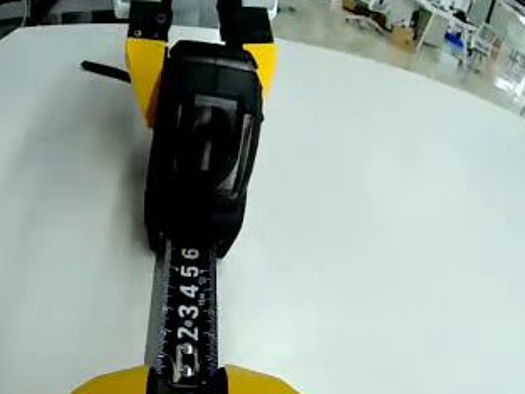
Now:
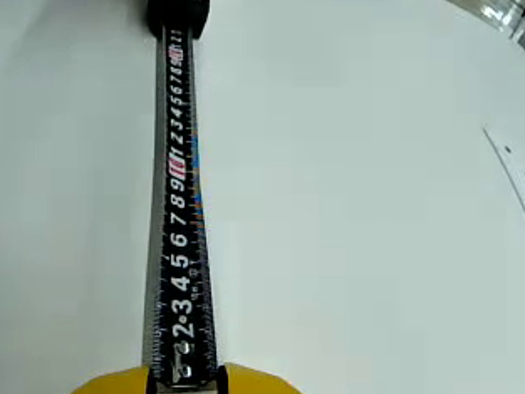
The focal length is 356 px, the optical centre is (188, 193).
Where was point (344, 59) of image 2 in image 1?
[419, 260]
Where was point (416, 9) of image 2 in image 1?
[474, 130]
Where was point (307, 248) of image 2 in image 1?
out of view
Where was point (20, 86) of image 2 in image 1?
out of view
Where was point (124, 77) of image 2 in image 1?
[99, 342]
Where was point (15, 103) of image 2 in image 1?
out of view
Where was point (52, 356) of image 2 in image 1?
out of view
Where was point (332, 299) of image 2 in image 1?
out of view
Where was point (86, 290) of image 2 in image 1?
out of view
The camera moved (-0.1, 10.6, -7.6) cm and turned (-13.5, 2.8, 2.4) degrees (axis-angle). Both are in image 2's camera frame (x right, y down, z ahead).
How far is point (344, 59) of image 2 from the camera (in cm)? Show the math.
Same point in image 1: (419, 260)
Lens distortion: too large to triangulate
Estimated depth ≈ 26.9 cm
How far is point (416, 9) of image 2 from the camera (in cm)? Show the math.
Same point in image 1: (474, 130)
Lens distortion: too large to triangulate
Estimated depth ≈ 41.1 cm
